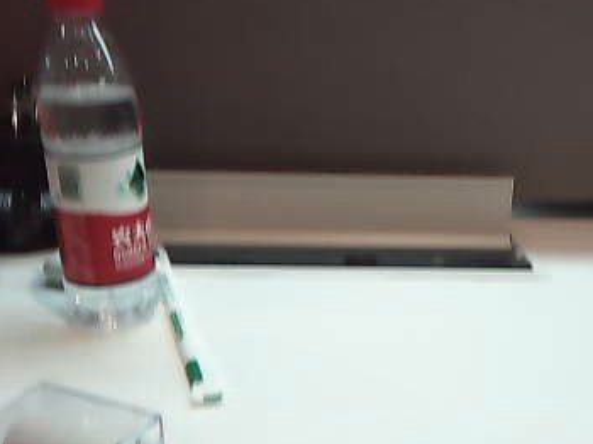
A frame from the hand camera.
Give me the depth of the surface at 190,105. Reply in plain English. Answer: The surface at 190,105 is at a depth of 0.73 m.
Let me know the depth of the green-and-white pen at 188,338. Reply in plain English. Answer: From where the picture was taken, the green-and-white pen at 188,338 is about 0.53 m away.
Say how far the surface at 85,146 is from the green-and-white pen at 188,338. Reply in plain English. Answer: Going straight from the surface at 85,146 to the green-and-white pen at 188,338 covers 0.14 m.
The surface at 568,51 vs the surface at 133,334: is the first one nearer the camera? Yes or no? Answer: no
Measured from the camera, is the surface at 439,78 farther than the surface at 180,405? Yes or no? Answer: yes
